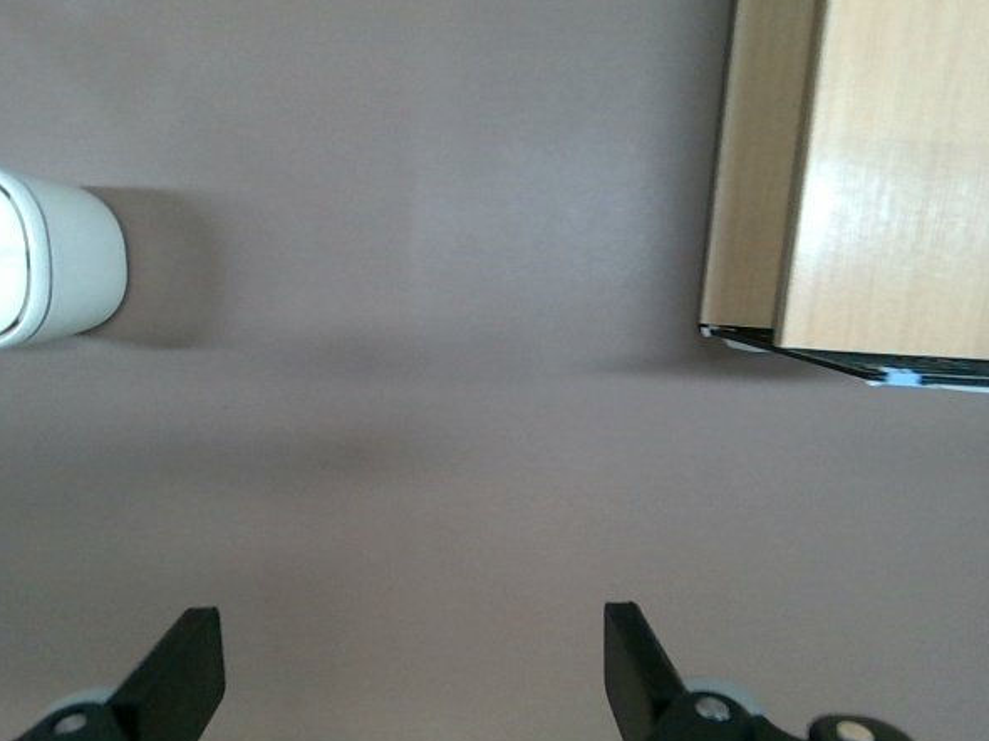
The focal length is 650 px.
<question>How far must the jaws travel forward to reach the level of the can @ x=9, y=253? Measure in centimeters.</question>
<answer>About 29.1 centimeters along the axis.</answer>
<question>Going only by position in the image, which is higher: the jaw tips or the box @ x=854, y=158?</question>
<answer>The box @ x=854, y=158 is higher in the image.</answer>
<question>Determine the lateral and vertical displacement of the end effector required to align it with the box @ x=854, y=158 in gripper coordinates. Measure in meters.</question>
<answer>Move 0.248 meters right and 0.155 meters up.</answer>
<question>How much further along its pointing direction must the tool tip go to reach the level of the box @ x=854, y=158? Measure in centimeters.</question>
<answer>25.8 centimeters more.</answer>
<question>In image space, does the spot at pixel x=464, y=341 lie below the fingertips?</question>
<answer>No.</answer>
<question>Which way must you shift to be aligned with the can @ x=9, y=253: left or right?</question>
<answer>Left, no doubt.</answer>
